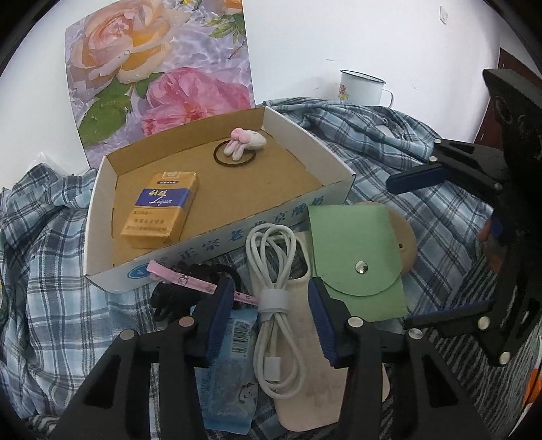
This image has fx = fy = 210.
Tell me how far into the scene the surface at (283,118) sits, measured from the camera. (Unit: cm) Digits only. 24.3
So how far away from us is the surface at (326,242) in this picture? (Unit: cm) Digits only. 14.8
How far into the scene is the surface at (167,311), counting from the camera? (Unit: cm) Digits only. 12.3
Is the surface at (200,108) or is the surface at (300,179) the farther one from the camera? surface at (200,108)
